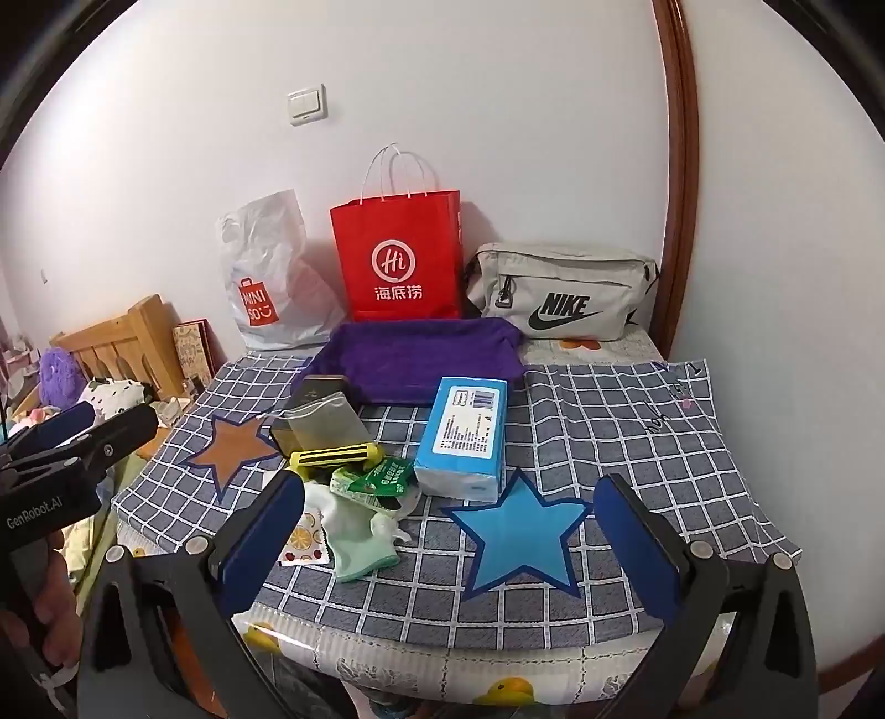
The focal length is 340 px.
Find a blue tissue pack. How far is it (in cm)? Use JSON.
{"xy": [459, 460], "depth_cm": 35.0}
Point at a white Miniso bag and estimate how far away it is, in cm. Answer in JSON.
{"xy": [284, 305], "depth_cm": 58.7}
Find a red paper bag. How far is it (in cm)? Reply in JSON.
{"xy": [397, 243], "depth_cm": 58.7}
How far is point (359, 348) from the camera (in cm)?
64.1
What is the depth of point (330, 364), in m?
0.570
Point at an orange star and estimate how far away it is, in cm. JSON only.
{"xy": [235, 445], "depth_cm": 45.0}
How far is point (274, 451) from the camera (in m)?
0.441
